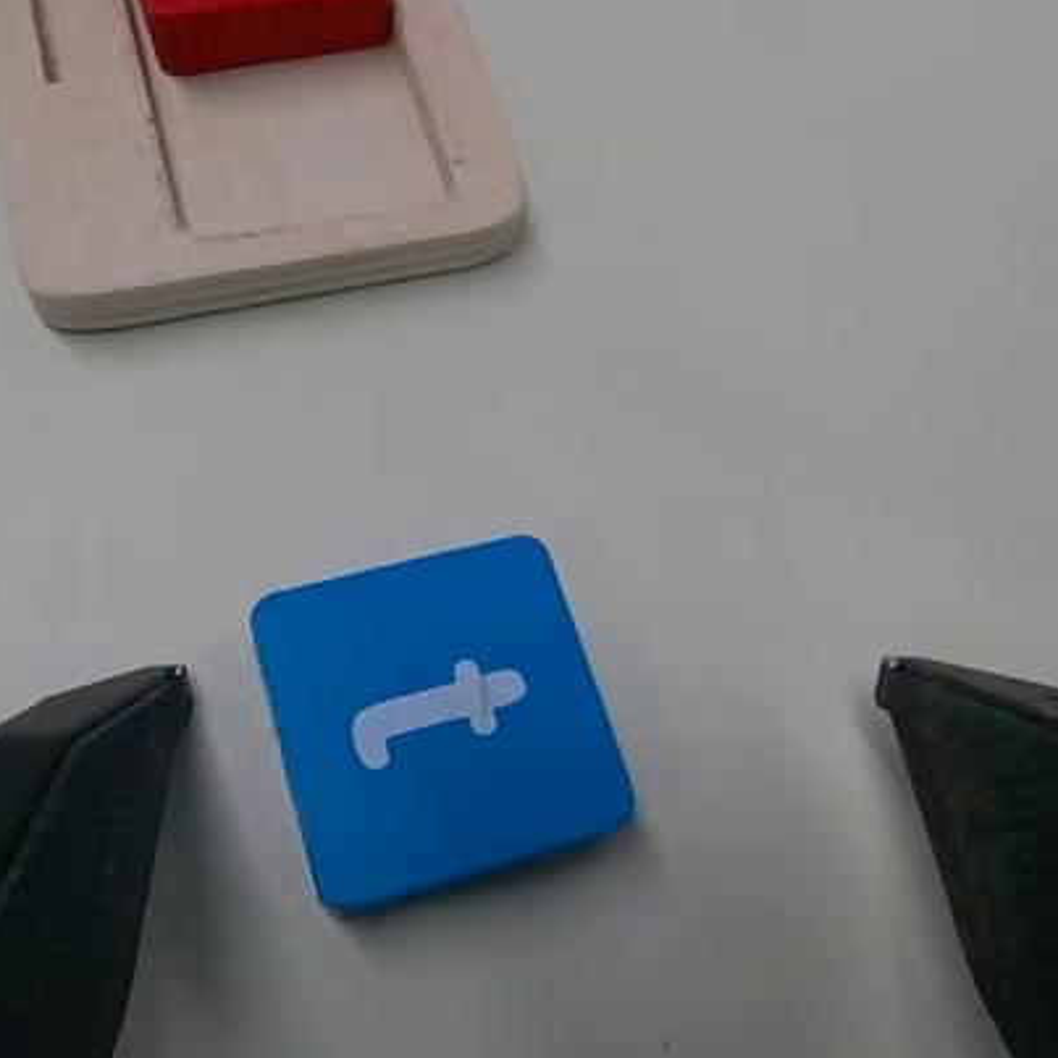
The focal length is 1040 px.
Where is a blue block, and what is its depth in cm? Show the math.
Location: (439, 712)
Edges: (284, 762), (592, 674)
Span in pixels = √((592 − 284)² + (762 − 674)²) = 320 px
True span ≈ 3.1 cm
Depth = focal length × true span ÷ span in pixels = 1040 × 3.1 ÷ 320 = 10.1 cm
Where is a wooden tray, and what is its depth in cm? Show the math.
Location: (166, 195)
Edges: (2, 156), (487, 79)
Span in pixels = √((487 − 2)² + (156 − 79)²) = 491 px
True span ≈ 6.4 cm
Depth = focal length × true span ÷ span in pixels = 1040 × 6.4 ÷ 491 = 13.6 cm
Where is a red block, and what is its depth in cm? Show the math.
Location: (213, 22)
Edges: (148, 23), (389, 23)
Span in pixels = 389 − 148 = 241 px
True span ≈ 3.2 cm
Depth = focal length × true span ÷ span in pixels = 1040 × 3.2 ÷ 241 = 13.8 cm
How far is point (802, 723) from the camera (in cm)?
11.5
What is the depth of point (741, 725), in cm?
11.4
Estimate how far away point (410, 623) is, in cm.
10.4
